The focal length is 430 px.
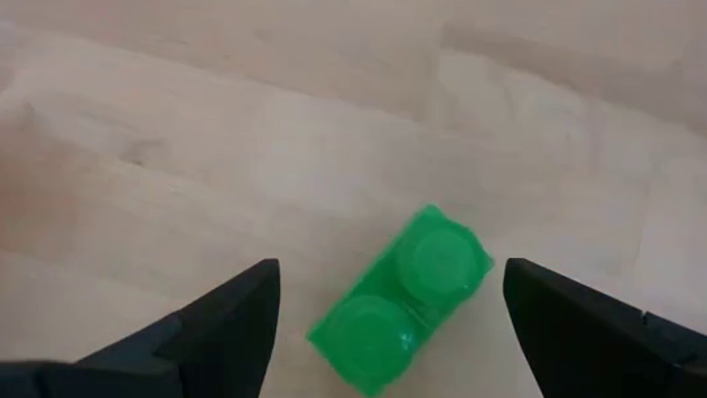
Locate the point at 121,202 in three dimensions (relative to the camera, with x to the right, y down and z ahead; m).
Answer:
(-0.090, 0.001, 0.161)

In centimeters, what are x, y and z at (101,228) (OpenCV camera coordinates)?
(-9.6, 1.1, 15.9)

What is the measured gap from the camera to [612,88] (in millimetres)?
160

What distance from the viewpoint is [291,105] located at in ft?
0.541

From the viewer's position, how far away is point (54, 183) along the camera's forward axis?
16.3 centimetres

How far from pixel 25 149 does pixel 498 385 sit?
0.659ft

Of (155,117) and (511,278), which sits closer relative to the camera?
(511,278)

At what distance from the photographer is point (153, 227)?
0.159 metres

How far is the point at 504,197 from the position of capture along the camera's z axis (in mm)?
155

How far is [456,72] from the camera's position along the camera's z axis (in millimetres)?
164

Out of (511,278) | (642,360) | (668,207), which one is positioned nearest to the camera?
(642,360)

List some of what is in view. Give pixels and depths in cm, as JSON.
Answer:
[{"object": "small green block", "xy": [402, 300], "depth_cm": 12.5}, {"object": "bare table", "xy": [127, 109], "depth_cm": 16.8}]

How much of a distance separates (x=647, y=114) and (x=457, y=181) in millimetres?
77

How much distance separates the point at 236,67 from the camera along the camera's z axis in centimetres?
16.9

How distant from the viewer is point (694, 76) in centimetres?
16.0

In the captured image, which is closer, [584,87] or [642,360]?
[642,360]

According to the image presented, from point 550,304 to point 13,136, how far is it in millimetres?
201

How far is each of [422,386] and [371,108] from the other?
0.103 meters
